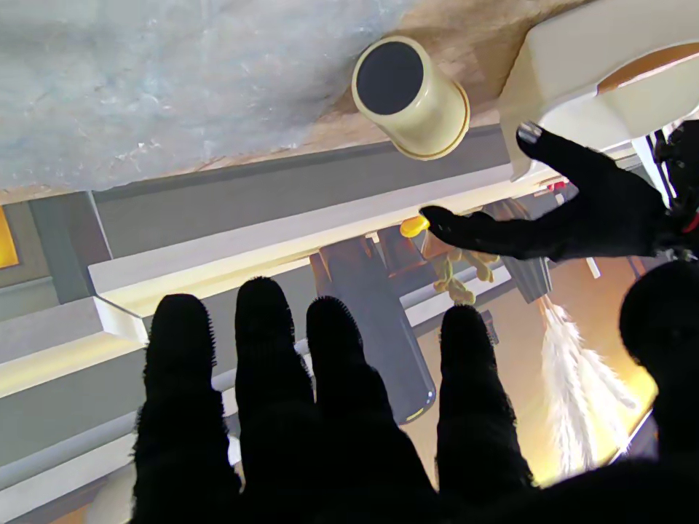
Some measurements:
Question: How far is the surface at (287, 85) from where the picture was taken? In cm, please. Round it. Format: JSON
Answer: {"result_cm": 36}

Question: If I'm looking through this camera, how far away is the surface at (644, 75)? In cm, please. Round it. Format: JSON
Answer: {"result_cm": 37}

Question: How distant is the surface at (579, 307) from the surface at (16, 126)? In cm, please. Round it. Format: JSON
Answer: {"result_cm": 82}

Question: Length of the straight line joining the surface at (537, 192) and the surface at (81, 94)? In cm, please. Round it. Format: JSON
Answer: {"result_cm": 77}

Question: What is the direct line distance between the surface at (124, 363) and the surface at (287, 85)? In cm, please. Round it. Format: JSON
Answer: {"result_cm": 32}

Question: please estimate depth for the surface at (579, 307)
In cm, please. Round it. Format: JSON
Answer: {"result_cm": 73}

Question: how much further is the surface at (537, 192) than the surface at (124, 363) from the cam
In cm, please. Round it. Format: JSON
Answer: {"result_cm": 39}

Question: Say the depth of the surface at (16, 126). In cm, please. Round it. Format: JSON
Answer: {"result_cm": 29}

